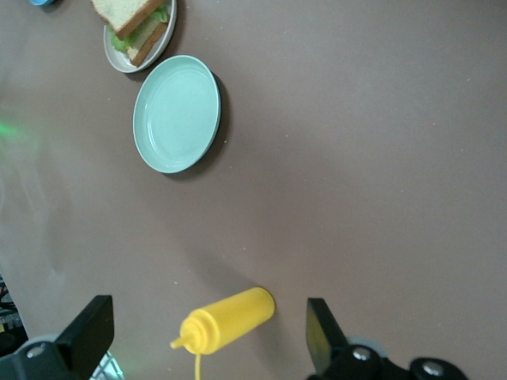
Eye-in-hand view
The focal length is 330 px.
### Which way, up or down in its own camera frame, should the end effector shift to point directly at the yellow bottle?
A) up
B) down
B)

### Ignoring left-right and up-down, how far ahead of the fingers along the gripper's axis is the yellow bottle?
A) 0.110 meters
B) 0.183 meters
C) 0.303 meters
B)

